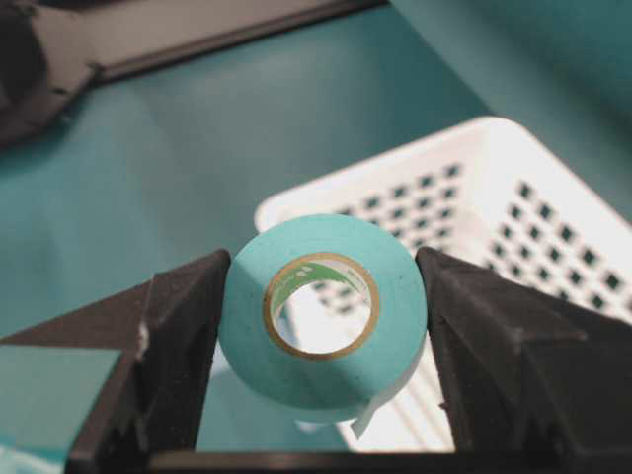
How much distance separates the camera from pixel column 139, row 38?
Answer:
~0.568 m
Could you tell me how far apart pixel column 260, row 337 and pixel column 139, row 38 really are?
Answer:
~0.488 m
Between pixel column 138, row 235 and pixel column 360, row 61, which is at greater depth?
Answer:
Pixel column 360, row 61
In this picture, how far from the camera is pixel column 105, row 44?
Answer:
~0.563 m
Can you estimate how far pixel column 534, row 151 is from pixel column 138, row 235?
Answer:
~0.261 m
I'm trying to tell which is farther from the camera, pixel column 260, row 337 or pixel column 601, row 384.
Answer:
Pixel column 260, row 337
